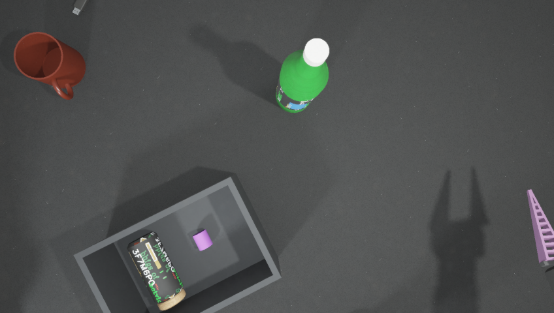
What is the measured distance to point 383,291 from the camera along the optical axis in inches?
28.42

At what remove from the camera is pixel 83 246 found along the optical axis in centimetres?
69.2

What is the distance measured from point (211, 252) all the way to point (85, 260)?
232 millimetres

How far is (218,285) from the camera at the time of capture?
26.90 inches

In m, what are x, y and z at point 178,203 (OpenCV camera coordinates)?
(-0.171, 0.082, 0.583)

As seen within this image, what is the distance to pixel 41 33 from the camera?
61.1 centimetres

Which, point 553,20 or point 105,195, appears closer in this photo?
point 105,195

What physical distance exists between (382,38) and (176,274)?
2.140ft

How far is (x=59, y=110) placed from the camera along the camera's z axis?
689 millimetres

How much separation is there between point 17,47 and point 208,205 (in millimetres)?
455

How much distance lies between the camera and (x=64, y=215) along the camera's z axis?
0.690m

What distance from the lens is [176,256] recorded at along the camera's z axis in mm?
698

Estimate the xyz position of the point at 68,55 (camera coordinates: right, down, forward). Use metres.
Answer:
(-0.393, -0.192, 0.633)

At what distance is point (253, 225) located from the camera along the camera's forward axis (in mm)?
589

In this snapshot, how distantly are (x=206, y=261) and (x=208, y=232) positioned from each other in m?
0.062

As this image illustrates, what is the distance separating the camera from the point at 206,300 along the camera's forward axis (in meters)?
0.627

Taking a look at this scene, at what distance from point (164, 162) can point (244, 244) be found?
0.785 feet

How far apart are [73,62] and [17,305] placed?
50.9 centimetres

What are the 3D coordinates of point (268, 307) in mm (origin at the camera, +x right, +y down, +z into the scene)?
(-17, 321, 710)
